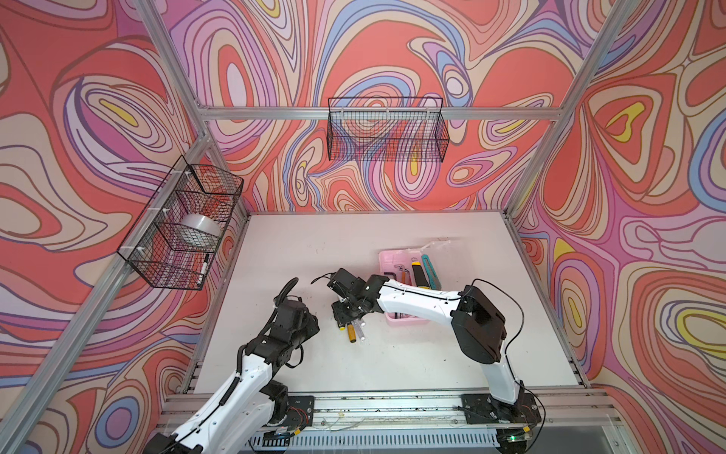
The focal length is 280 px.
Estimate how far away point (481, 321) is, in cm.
53.9
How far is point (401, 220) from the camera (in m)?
1.273
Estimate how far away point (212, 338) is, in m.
0.885
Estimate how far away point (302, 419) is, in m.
0.726
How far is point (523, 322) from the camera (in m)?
0.531
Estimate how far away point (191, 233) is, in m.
0.712
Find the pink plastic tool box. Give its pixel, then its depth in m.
(401, 265), 1.030 m
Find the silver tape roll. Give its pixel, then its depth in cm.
(200, 226), 74.5 cm
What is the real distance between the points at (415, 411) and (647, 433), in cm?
54.6
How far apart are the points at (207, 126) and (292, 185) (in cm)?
36.2
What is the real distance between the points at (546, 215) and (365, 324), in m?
0.773
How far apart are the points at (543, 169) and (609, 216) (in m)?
0.360
